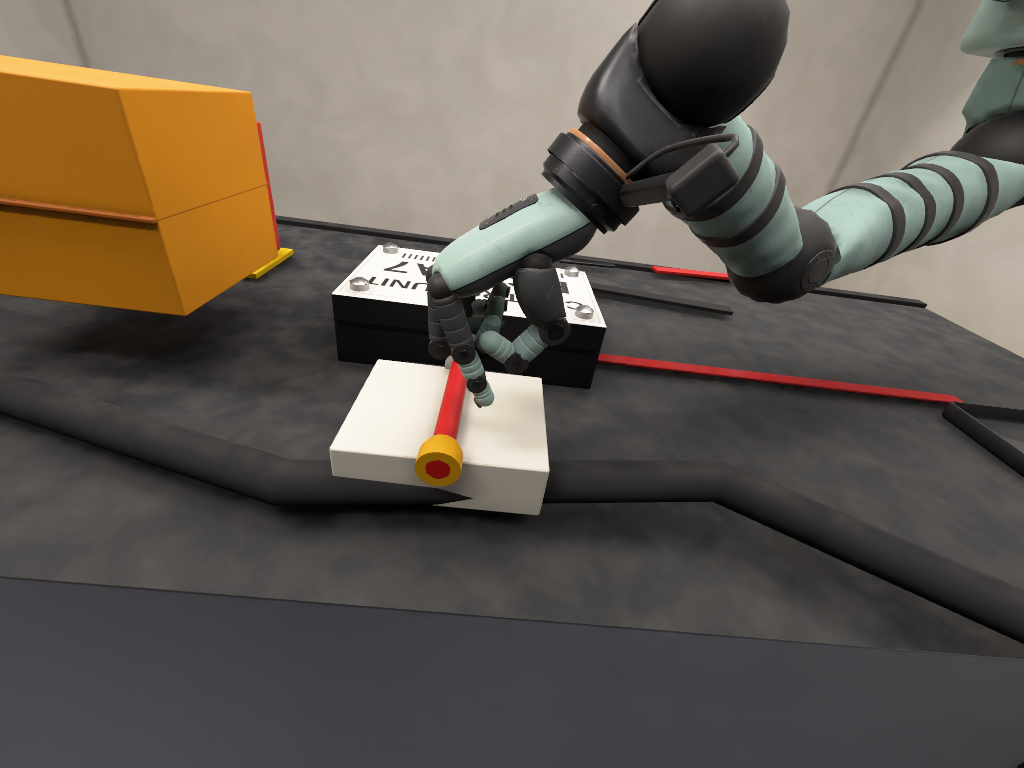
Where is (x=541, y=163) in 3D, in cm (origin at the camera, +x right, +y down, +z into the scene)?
(21.3, -159.2, 316.0)

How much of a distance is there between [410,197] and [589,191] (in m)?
3.414

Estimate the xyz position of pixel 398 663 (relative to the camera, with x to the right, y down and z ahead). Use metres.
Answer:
(-0.042, 0.103, 0.161)

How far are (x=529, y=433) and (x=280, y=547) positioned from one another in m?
0.205

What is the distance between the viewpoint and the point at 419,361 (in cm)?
54.3

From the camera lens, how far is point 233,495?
35.8 centimetres

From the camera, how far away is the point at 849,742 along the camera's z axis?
15.8cm

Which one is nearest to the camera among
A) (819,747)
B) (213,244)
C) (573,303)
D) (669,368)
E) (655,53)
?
(819,747)

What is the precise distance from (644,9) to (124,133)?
3359 mm

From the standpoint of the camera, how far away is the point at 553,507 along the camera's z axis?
1.281 ft

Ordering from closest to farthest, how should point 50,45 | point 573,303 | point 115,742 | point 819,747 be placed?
point 115,742
point 819,747
point 573,303
point 50,45

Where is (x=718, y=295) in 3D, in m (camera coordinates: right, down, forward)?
(0.451, -0.193, 0.956)

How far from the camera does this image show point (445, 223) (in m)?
3.394

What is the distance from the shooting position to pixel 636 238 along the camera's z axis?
11.281 ft

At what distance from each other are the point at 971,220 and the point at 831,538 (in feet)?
1.461

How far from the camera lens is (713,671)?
17.3 centimetres

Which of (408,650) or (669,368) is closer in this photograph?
(408,650)

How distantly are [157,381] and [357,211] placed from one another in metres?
3.274

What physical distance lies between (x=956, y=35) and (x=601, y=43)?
1.931 meters

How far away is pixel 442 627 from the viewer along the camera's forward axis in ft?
0.570

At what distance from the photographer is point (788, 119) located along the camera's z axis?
2995 millimetres

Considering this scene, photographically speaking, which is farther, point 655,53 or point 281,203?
point 281,203

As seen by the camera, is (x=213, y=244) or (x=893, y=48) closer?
(x=213, y=244)
